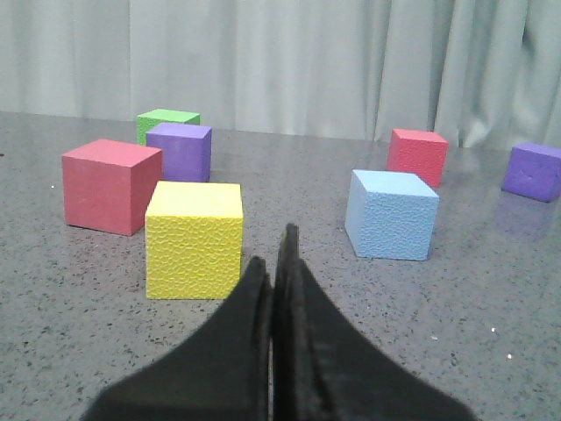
the spot at 526,93 behind the spot at 26,230 (depth): 44.5 centimetres.
range the spot at 26,230 to the spot at 236,122: 46.8 centimetres.
the spot at 21,313 distance from viewpoint: 25.6 centimetres.
the spot at 538,367/the spot at 236,122 farther from lens: The spot at 236,122.
depth at the spot at 447,124: 79.5 centimetres.
the spot at 468,38 distance to camera: 73.9 centimetres.
